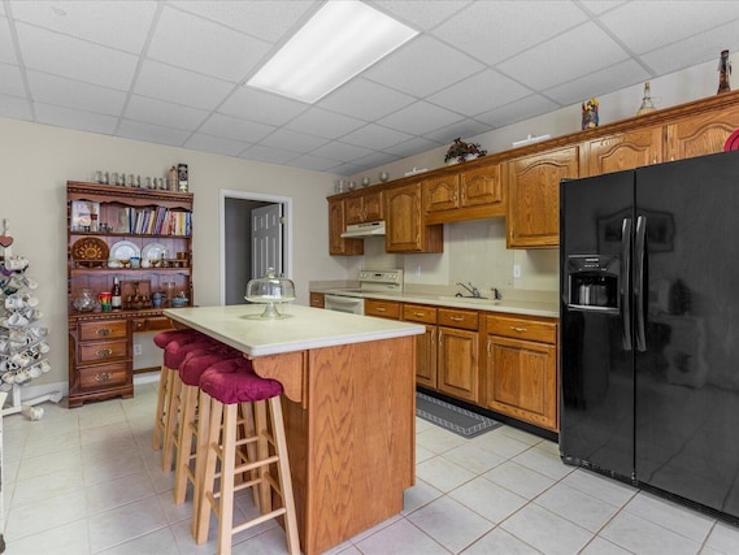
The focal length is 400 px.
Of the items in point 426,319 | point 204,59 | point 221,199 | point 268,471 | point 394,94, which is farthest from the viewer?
point 221,199

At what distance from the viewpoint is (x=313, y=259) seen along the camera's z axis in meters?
5.37

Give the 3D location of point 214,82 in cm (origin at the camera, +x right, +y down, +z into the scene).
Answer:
(-108, -135, 276)

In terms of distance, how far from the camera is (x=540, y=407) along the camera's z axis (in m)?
2.79

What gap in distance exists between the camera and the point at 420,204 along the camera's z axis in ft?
13.4

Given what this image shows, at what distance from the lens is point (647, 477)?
2.14 metres

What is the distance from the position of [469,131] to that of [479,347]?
2.03m

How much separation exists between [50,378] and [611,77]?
16.9ft

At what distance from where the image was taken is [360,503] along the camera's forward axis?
5.97 feet

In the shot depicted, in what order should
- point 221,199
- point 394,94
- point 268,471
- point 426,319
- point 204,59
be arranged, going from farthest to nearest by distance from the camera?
point 221,199, point 426,319, point 394,94, point 204,59, point 268,471

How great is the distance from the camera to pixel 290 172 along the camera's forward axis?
5081 millimetres

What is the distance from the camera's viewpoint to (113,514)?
1915mm

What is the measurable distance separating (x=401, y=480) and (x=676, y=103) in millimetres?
2913

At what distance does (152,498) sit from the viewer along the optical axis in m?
2.06

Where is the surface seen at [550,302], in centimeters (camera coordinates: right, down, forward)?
(147, 20, 330)

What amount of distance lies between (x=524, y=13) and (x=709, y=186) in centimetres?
123

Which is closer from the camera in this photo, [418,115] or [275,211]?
[418,115]

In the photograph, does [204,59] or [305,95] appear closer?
[204,59]

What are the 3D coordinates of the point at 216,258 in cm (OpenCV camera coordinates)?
(-176, -22, 454)

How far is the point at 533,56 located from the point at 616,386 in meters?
1.99

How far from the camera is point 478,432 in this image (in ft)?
9.68

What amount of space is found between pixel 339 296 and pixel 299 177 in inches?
67.1

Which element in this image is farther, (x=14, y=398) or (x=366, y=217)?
(x=366, y=217)
